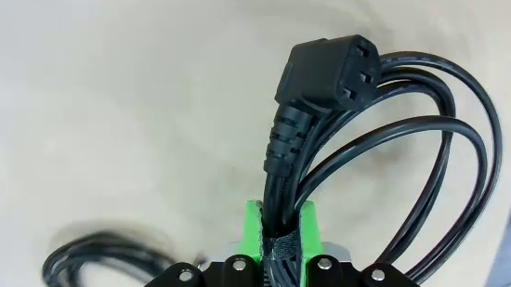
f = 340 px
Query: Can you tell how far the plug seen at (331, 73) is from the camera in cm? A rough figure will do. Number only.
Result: 11
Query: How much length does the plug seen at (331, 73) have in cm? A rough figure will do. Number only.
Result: 4
